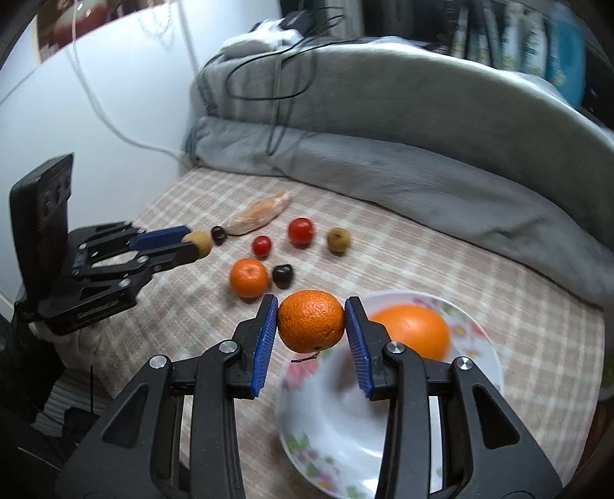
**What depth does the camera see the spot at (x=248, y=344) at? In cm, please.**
8.1 cm

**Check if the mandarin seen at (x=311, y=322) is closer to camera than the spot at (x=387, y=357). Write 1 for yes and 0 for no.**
0

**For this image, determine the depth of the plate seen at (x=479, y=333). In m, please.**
0.148 m

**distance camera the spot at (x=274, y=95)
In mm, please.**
324 mm

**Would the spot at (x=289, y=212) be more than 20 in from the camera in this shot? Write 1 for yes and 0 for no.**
0

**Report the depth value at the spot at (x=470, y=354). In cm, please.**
14.6 cm

